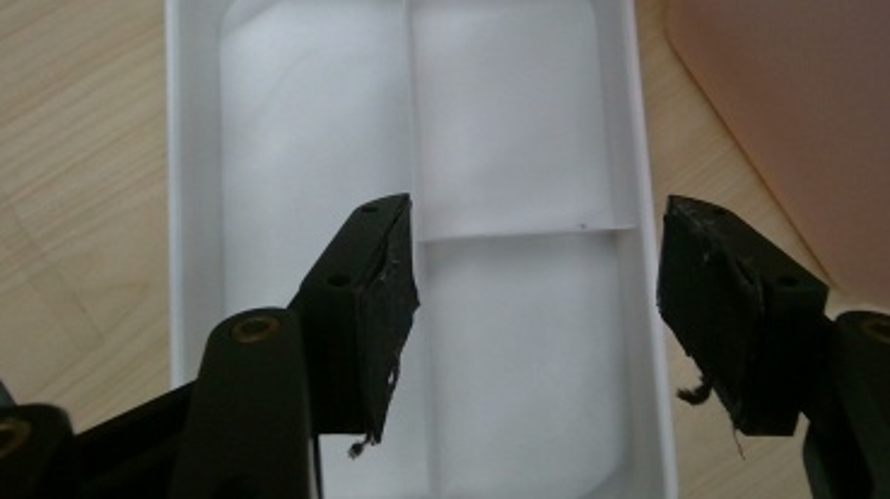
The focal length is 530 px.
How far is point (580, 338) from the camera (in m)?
0.198
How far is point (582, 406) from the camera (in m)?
0.196
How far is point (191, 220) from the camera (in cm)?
17.6
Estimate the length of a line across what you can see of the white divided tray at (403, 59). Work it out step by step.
Real span ≈ 15.9 cm
Edge pixels: (172, 216), (650, 209)
Span in pixels = √((650 − 172)² + (216 − 209)²) = 478 px
